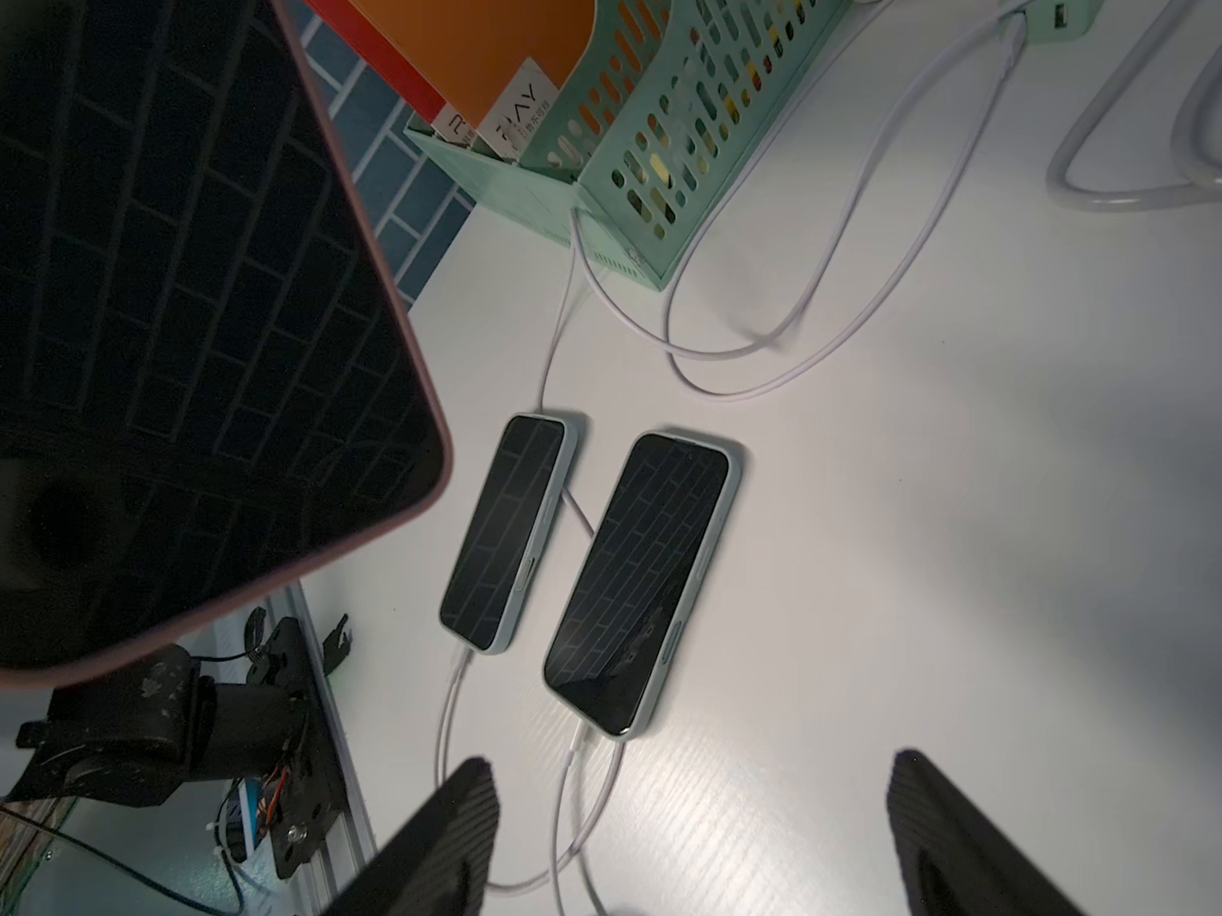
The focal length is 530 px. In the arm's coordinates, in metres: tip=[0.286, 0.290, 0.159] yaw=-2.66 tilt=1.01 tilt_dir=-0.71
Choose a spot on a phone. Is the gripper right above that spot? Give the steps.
Phone: pixel (616, 640)
Where the gripper would land: (870, 758)
Offset right in the picture: about -0.122 m
Offset up in the picture: about 0.050 m
Picture right, in the arm's axes = (cos(yaw), sin(yaw)) = (cos(-2.66), sin(-2.66)) = (-0.886, -0.463)
Picture up, in the arm's axes = (-sin(yaw), cos(yaw)) = (0.463, -0.886)
Move = offset right * picture right + offset up * picture up = -0.122 * (-0.886, -0.463) + 0.050 * (0.463, -0.886) = (0.131, 0.012) m
New position = tip + move = (0.286, 0.290) + (0.131, 0.012) = (0.417, 0.302) m
Length of the move = sqrt(0.131^2 + 0.012^2) = 0.132 m
Lined up (within 0.02 m)? 0.132 >= 0.02, so no
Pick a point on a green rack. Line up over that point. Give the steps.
Green rack: pixel (695, 61)
Where the gripper would land: (870, 758)
Offset right in the picture: about -0.033 m
Offset up in the picture: about 0.342 m
Picture right, in the arm's axes = (cos(yaw), sin(yaw)) = (cos(-2.66), sin(-2.66)) = (-0.886, -0.463)
Picture up, in the arm's axes = (-sin(yaw), cos(yaw)) = (0.463, -0.886)
Move = offset right * picture right + offset up * picture up = -0.033 * (-0.886, -0.463) + 0.342 * (0.463, -0.886) = (0.188, -0.288) m
New position = tip + move = (0.286, 0.290) + (0.188, -0.288) = (0.474, 0.002) m
Length of the move = sqrt(0.188^2 + (-0.288)^2) = 0.344 m
Lined up already (within 0.02 m)? 0.344 >= 0.02, so no
